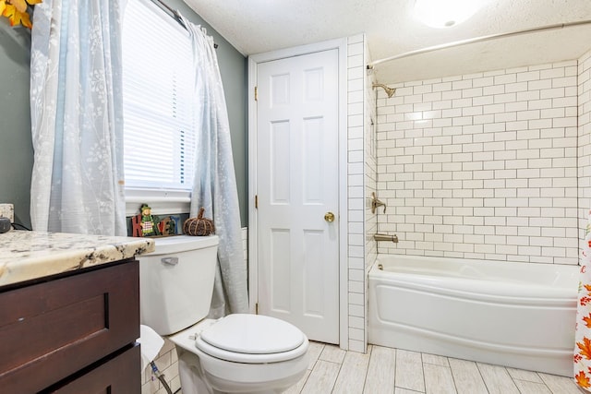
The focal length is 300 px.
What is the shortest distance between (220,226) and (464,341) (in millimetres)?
1710

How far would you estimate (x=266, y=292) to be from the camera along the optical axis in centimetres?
227

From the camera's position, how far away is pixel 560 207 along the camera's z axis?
2.38m

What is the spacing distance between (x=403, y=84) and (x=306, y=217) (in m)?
1.65

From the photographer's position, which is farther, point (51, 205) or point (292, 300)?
point (292, 300)

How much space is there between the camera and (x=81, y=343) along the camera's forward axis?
53 cm

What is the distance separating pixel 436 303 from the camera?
198 centimetres

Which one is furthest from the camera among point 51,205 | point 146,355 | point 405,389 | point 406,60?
point 406,60

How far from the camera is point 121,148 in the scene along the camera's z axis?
1.18m

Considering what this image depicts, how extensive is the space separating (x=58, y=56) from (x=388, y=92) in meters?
2.26

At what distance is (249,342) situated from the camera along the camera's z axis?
3.85ft

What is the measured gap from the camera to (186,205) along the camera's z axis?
171 centimetres

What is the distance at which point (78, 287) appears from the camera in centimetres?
53

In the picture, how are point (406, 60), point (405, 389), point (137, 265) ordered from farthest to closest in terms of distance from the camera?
point (406, 60)
point (405, 389)
point (137, 265)

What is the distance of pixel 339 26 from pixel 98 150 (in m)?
1.59

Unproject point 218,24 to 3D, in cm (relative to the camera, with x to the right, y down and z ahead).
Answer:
(-49, -110, 190)

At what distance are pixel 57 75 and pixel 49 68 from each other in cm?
3

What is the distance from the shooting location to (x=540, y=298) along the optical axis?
1.77 m

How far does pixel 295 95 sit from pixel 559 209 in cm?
229

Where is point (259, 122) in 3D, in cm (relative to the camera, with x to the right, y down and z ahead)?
(-27, -57, 227)

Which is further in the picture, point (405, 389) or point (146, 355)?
point (405, 389)

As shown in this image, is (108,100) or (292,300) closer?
(108,100)

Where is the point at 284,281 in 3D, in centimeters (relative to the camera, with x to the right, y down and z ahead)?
(-8, 63, 222)
